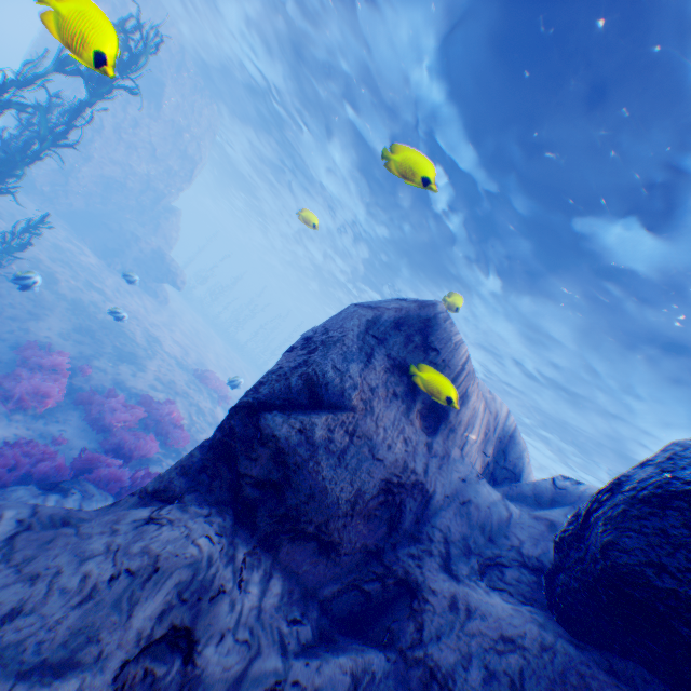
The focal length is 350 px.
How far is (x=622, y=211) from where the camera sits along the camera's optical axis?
8.53 metres

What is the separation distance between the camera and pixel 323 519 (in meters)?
3.77

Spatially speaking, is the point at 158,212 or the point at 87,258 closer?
the point at 87,258

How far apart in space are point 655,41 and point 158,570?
1049cm

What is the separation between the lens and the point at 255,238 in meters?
53.5

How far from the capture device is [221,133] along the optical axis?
92.5 feet

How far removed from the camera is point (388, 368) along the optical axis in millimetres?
4543

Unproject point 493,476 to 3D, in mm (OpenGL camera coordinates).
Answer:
(2592, -2290, -6031)

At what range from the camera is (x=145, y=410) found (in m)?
10.7

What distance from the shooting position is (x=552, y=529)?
179 inches

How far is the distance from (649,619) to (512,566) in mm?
1596

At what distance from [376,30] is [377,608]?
44.9 feet

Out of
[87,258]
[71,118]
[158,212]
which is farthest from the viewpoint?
[158,212]

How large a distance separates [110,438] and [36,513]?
629 cm

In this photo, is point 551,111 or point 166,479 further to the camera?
point 551,111

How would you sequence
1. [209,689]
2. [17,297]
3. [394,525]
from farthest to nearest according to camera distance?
1. [17,297]
2. [394,525]
3. [209,689]

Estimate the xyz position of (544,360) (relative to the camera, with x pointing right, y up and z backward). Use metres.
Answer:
(9.31, -0.68, -16.14)

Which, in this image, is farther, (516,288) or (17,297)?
(516,288)

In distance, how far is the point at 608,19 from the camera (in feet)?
20.6

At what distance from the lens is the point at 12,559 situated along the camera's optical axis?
9.57 ft

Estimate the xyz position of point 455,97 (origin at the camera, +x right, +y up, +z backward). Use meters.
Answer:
(3.09, 6.99, -9.75)

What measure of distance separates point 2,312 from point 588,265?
17.6 metres

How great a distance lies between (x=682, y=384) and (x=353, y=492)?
42.2ft
